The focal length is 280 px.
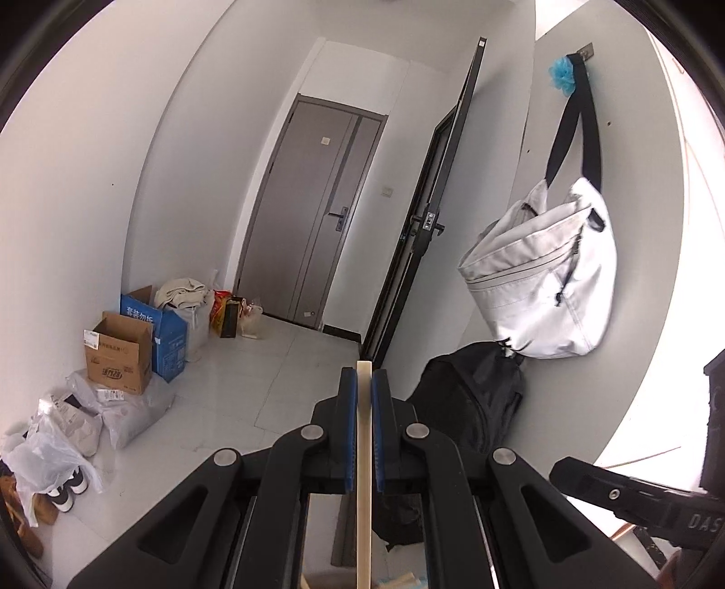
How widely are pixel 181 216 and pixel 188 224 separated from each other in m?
0.106

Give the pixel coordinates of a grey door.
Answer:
(313, 213)

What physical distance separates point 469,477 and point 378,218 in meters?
2.317

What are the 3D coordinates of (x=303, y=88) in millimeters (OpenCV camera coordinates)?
(-521, -1972, 1880)

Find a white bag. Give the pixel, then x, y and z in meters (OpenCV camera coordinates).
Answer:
[543, 280], at (0.209, -0.033, 0.270)

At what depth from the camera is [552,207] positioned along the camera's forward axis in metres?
0.406

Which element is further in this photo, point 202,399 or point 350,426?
point 202,399

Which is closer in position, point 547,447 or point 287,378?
point 547,447

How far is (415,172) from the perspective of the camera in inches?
83.58

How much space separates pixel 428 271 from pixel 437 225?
12.06 inches

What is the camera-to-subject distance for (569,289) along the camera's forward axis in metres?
0.283

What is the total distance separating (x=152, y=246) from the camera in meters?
1.057

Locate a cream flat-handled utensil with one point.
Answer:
(364, 476)

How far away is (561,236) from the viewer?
23.9cm

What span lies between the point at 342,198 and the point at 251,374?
5.113 ft

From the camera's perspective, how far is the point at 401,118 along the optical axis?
199.8cm

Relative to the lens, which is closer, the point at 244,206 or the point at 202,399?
the point at 202,399

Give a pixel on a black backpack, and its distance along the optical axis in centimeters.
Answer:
[472,398], 40.1 centimeters

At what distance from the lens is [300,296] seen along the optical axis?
239.7cm

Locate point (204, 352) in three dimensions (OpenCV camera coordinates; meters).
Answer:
(-0.910, 0.251, 1.424)

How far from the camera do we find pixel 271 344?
187.2cm
